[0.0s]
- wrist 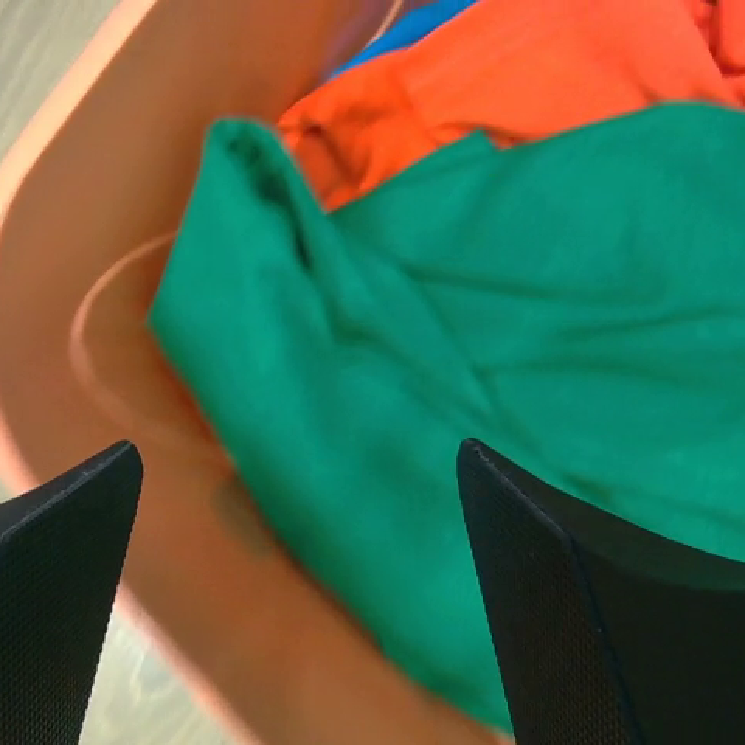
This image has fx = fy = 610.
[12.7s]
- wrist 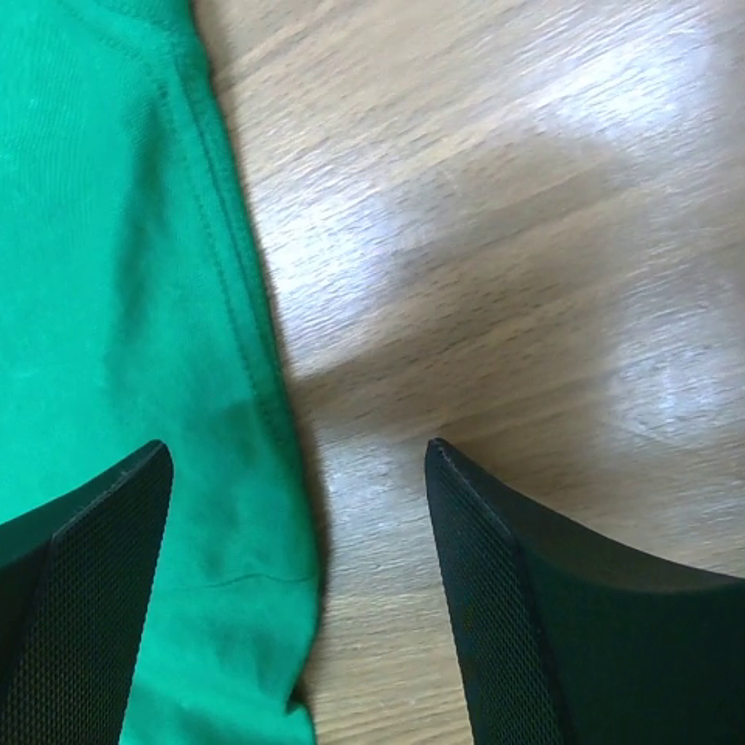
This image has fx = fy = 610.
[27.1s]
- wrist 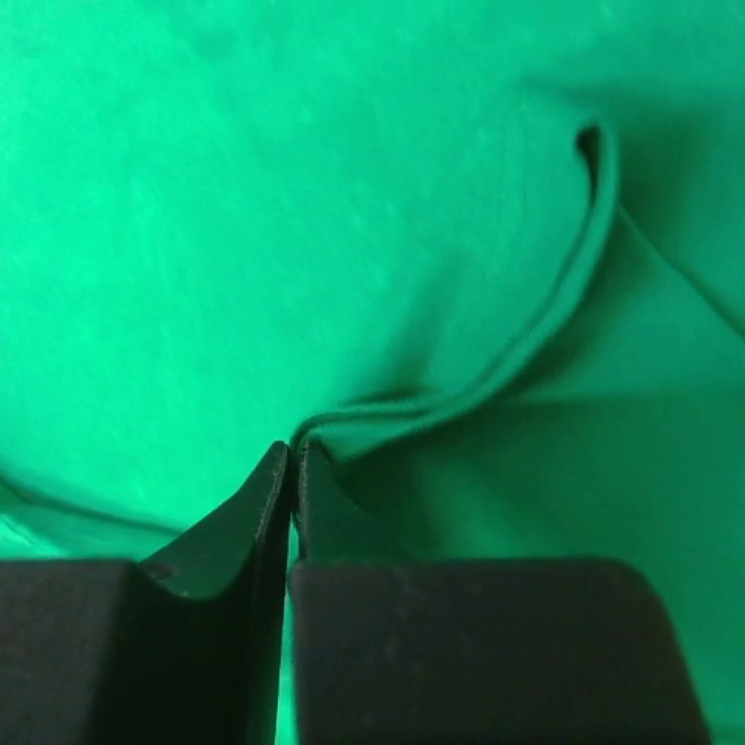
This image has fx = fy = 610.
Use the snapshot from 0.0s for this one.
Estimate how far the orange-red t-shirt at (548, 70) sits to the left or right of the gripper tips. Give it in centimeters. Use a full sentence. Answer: The sideways correction needed to align the end effector with the orange-red t-shirt at (548, 70) is 8.3 centimeters to the right.
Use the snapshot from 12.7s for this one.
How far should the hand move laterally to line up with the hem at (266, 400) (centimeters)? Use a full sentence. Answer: I need to move sideways to line up with the hem at (266, 400), and the move is 0.8 centimeters to the left.
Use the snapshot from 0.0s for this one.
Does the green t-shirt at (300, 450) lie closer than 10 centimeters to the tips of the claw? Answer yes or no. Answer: Yes
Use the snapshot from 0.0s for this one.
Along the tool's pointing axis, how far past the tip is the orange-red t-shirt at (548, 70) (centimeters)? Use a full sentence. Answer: Moving straight along its axis, the tool tip reaches the level of the orange-red t-shirt at (548, 70) after 12.4 centimeters.
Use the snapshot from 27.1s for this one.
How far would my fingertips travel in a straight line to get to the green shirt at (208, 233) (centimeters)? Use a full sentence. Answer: The gap between the jaw tips and the green shirt at (208, 233) is about 8.8 centimeters.
